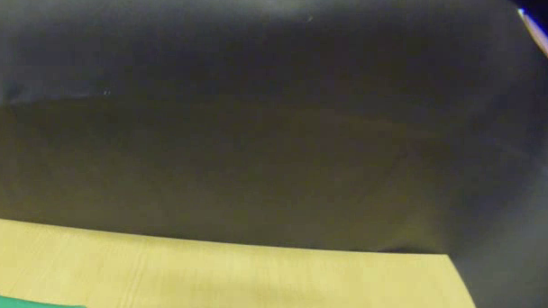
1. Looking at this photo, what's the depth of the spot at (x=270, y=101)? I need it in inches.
7.6
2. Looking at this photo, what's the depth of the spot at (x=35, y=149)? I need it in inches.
7.1
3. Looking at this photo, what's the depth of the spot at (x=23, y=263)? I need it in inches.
7.2
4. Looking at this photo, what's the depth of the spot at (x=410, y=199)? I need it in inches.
10.8
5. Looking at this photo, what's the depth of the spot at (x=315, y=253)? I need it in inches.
12.2
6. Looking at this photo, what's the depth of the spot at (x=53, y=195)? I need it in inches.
8.5
